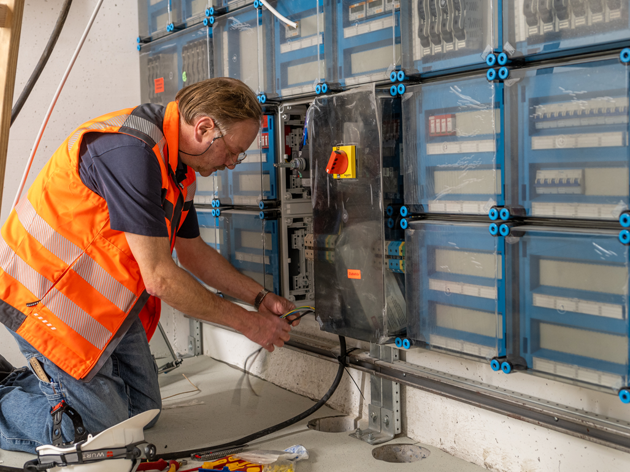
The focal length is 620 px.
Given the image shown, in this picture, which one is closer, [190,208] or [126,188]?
[126,188]

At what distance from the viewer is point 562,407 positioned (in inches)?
65.3

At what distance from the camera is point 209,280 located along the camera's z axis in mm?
2265

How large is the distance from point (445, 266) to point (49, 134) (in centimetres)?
203

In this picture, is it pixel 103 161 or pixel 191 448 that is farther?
pixel 191 448

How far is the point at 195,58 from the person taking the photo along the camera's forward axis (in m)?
2.77

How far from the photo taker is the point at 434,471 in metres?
1.85

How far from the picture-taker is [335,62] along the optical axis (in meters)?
2.11

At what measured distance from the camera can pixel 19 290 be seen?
5.82ft

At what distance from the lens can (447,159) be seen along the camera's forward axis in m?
1.76

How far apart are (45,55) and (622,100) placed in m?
1.70

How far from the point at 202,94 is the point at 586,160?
106 cm

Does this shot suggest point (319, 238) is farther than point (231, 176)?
No

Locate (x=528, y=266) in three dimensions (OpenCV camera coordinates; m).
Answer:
(0.54, 0.08, 1.61)

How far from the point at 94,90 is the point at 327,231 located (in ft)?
5.38

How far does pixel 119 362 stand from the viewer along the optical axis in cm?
213

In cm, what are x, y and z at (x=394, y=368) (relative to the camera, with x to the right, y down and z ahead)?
(26, 44, 207)

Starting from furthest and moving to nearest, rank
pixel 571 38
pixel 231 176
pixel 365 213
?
pixel 231 176 → pixel 365 213 → pixel 571 38

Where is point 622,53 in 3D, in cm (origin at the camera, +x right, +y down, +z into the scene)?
(66, -40, 136)

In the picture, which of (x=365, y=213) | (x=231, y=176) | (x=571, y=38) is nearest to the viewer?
(x=571, y=38)

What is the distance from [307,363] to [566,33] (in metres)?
1.55

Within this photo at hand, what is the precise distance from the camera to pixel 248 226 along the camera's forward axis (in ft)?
8.57

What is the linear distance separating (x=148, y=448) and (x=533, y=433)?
1.09 meters
